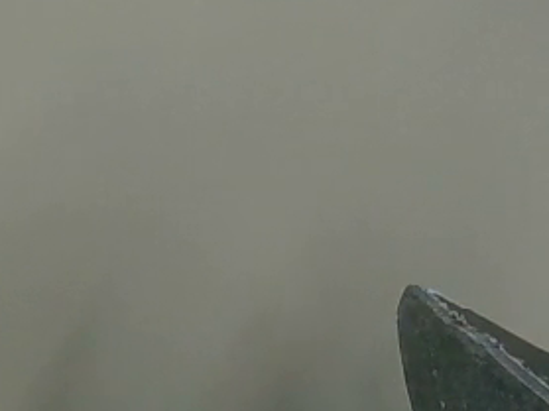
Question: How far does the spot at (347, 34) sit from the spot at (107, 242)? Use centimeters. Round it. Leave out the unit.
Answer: 12

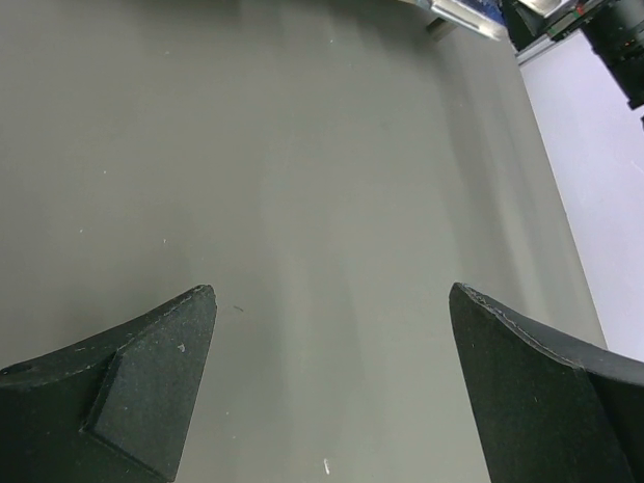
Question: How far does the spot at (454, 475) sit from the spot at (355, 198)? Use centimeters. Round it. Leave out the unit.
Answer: 22

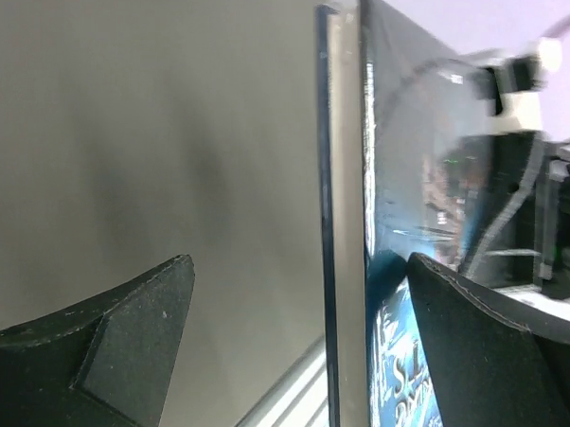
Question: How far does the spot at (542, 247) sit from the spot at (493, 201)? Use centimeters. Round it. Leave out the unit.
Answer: 4

